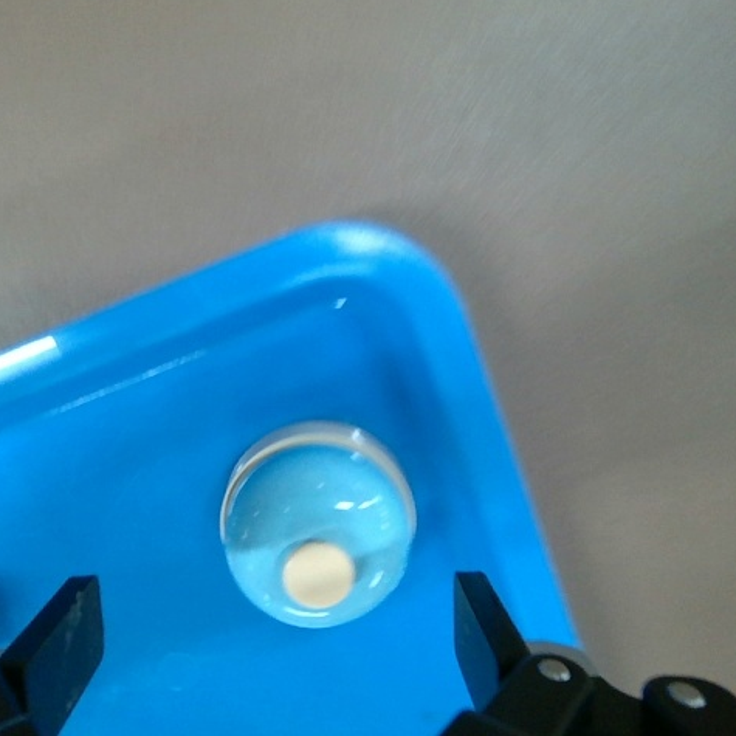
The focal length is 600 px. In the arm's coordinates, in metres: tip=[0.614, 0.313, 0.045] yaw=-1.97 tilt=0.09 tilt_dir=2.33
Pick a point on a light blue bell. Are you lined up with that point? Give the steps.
Light blue bell: pixel (318, 527)
Where the gripper would land: (279, 573)
Offset right in the picture ~ 0.011 m
Offset up in the picture ~ 0.011 m
Picture right, in the arm's axes = (cos(yaw), sin(yaw)) = (cos(-1.97), sin(-1.97)) = (-0.389, -0.921)
Picture up, in the arm's axes = (-sin(yaw), cos(yaw)) = (0.921, -0.389)
Move = offset right * picture right + offset up * picture up = 0.011 * (-0.389, -0.921) + 0.011 * (0.921, -0.389) = (0.006, -0.014) m
Target = tip + move = (0.614, 0.313) + (0.006, -0.014) = (0.620, 0.299) m
Distance to move = sqrt(0.006**2 + (-0.014)**2) = 0.015 m
Lined up (within 0.02 m)? 0.015 < 0.02, so yes
